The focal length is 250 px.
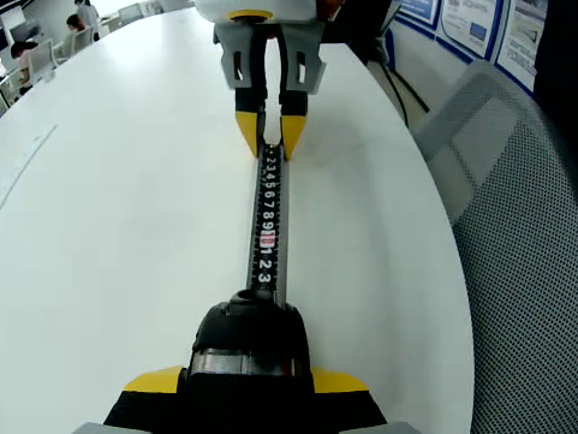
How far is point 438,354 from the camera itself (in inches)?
5.82

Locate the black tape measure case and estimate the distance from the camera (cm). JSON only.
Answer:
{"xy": [246, 376], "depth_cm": 6.5}

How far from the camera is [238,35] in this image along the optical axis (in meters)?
0.173

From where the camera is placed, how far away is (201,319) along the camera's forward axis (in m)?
0.152

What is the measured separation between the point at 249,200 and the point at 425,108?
2398 millimetres

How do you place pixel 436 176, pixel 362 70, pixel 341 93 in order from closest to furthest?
pixel 436 176
pixel 341 93
pixel 362 70

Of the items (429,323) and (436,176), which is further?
(436,176)

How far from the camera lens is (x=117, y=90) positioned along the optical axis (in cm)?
35.8

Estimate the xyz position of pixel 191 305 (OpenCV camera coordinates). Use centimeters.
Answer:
(-6.6, 6.0, 15.7)

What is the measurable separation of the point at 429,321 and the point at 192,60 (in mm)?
561

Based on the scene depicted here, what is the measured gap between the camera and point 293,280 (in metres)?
0.175

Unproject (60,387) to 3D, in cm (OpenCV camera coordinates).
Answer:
(-17.0, 12.5, 10.0)

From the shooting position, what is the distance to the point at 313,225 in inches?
8.01

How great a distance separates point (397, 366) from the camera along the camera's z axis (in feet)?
0.469

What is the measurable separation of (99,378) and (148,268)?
0.094m

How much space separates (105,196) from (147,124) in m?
0.124

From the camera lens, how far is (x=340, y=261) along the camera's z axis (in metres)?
0.187

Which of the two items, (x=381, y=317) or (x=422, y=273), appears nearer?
(x=381, y=317)

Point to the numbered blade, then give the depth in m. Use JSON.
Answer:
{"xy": [264, 212], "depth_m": 0.199}
